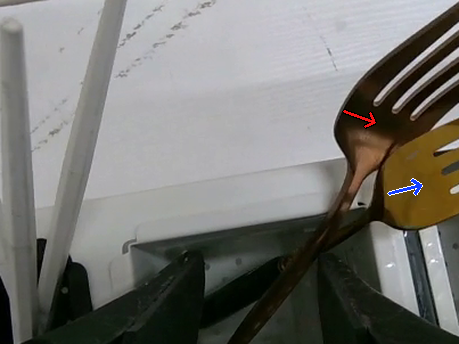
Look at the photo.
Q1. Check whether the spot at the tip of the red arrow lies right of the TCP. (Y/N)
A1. Y

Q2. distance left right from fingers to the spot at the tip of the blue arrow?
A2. It's 4.7 centimeters right.

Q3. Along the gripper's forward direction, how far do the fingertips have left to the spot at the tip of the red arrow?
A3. 1.8 centimeters in the pointing direction.

